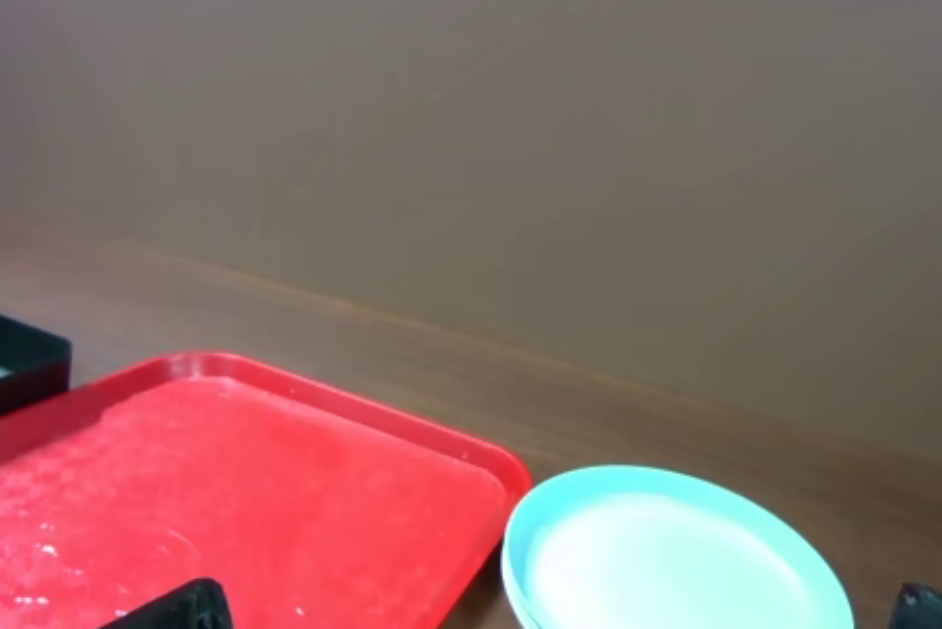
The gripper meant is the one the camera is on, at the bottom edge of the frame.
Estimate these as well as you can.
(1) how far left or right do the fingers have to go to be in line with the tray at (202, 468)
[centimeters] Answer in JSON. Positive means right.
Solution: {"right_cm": -21.0}
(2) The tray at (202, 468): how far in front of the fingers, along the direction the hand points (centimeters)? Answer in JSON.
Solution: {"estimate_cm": 26.2}
